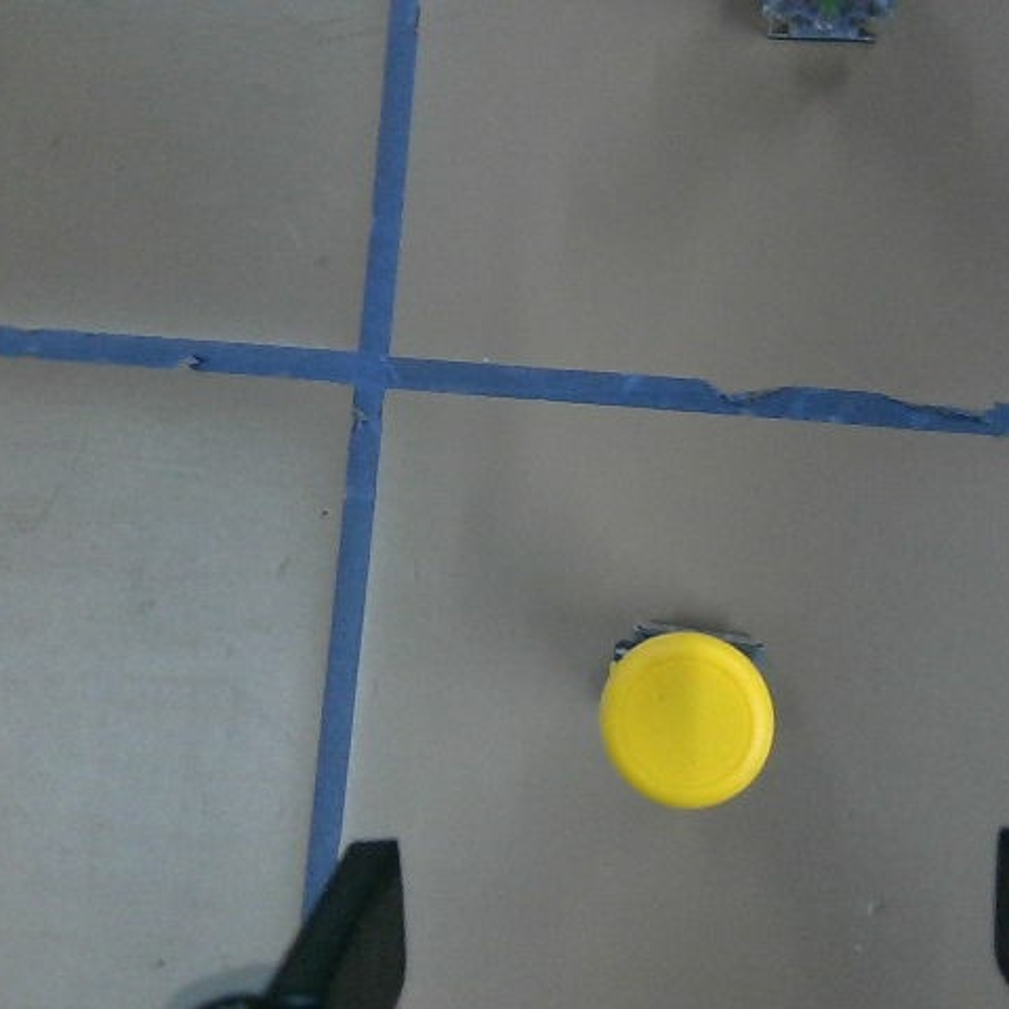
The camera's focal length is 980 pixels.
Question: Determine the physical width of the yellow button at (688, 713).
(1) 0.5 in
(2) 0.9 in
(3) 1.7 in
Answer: (3) 1.7 in

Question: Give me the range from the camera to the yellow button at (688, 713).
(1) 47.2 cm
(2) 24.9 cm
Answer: (2) 24.9 cm

